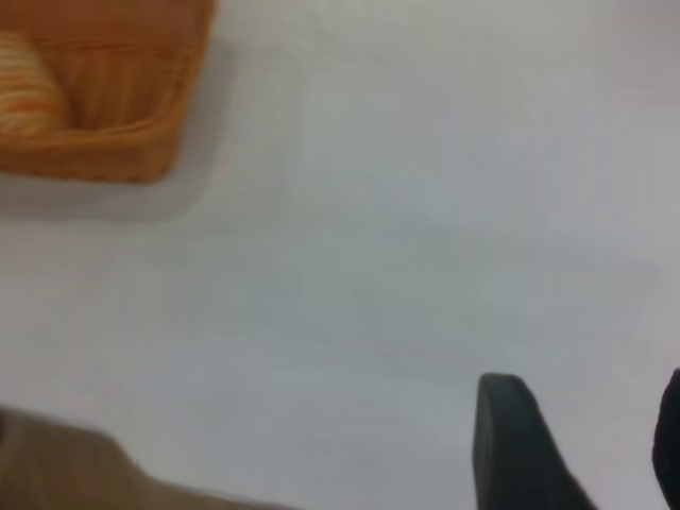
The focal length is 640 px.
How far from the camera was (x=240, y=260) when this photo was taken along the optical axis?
47.4 cm

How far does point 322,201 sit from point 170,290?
0.440 ft

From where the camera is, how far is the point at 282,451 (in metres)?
0.410

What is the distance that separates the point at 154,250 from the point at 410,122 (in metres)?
0.237

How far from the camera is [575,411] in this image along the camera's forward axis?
0.434 meters

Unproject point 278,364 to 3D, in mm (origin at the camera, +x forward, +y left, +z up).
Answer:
(437, 38, -71)

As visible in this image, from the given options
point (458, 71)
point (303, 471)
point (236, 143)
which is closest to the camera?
point (303, 471)

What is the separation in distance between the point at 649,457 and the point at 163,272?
1.152 feet

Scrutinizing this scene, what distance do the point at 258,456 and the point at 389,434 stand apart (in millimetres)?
84

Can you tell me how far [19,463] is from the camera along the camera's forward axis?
39.7 centimetres

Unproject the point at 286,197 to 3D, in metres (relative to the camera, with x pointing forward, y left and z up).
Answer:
(0.504, 0.038, 0.049)

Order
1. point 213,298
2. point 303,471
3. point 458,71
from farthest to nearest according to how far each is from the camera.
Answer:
1. point 458,71
2. point 213,298
3. point 303,471

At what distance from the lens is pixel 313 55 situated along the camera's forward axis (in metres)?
0.582

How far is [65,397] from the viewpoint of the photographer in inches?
16.48

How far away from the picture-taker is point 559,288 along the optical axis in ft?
1.573

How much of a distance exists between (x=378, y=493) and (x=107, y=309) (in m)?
0.220

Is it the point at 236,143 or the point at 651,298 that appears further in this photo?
the point at 236,143

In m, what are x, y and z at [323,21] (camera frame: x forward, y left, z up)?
(0.604, 0.010, 0.222)

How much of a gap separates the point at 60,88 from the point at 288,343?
0.288m

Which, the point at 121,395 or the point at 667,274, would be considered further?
the point at 667,274

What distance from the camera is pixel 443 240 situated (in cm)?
49.4

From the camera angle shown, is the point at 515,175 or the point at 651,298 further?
the point at 515,175

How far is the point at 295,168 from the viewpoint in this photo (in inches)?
20.42
